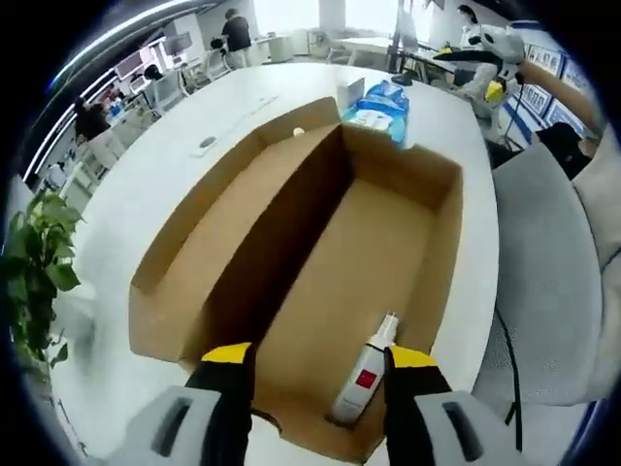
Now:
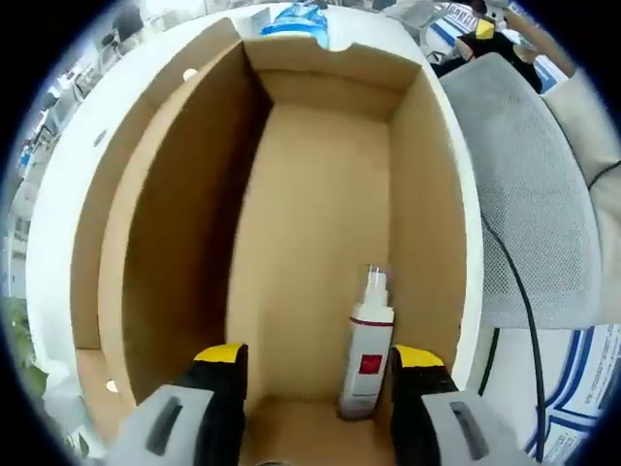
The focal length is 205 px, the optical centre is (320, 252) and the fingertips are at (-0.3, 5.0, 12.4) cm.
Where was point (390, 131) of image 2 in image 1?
[434, 218]
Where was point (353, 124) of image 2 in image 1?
[409, 207]
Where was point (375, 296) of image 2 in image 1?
[386, 331]
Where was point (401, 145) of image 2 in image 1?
[436, 230]
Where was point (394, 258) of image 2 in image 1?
[408, 310]
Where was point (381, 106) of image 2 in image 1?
[431, 197]
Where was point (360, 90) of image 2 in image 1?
[417, 182]
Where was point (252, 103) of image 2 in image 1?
[340, 173]
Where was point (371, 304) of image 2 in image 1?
[382, 336]
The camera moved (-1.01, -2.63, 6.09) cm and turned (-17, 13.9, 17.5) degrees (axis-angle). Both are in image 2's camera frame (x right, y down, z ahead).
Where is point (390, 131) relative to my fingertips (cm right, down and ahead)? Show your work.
Same point in image 1: (434, 218)
Lens distortion: too large to triangulate
Depth by eye ≈ 17.7 cm
Right of the camera ≈ 7.3 cm
Down from the camera ≈ -12.6 cm
From the fingertips = (right, down, depth) - fingertips = (7.3, -12.6, 17.7) - (-0.3, 5.0, 12.4) = (7.6, -17.6, 5.3) cm
Between the fingers? no
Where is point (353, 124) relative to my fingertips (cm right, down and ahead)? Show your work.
Same point in image 1: (409, 207)
Lens distortion: too large to triangulate
Depth by eye ≈ 18.0 cm
Right of the camera ≈ 3.4 cm
Down from the camera ≈ -13.2 cm
From the fingertips = (right, down, depth) - fingertips = (3.4, -13.2, 18.0) - (-0.3, 5.0, 12.4) = (3.7, -18.2, 5.6) cm
Between the fingers? no
